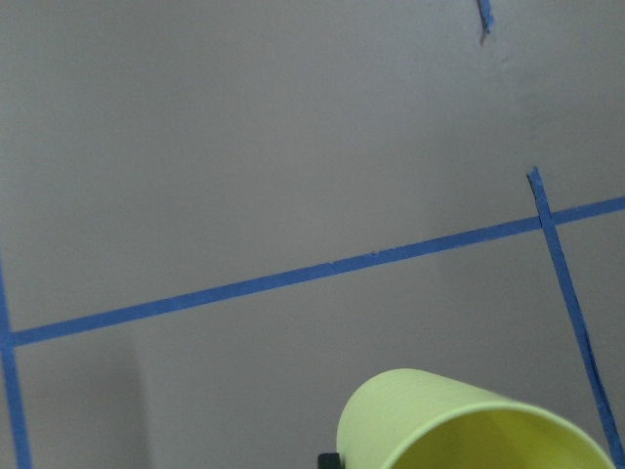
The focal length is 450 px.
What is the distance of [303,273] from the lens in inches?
12.81

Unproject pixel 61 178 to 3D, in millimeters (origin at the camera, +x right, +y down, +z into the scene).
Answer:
(-181, -42, 326)

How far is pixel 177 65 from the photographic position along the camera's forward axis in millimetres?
341

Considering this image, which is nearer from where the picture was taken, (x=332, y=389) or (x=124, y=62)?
(x=332, y=389)

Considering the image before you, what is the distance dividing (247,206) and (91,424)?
181 mm

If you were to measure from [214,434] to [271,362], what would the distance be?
61mm

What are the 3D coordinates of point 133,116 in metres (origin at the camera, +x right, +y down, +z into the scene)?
(-0.132, -0.089, 0.335)

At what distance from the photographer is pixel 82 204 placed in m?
0.324

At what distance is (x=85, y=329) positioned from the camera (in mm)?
313

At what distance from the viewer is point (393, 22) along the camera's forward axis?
35.5 centimetres

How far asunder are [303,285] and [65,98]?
0.223 meters

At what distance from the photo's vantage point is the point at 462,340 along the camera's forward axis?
1.064 ft

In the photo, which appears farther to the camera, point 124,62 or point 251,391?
point 124,62

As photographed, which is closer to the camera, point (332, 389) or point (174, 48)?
point (332, 389)

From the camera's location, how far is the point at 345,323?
1.056 feet

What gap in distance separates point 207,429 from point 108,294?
0.377 ft

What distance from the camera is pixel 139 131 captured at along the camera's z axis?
33.4 centimetres

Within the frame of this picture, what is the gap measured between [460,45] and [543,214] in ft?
0.478

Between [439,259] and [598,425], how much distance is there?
0.529 feet

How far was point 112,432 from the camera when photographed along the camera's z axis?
0.304 metres

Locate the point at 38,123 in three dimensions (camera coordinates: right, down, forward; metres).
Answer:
(-0.200, -0.083, 0.330)
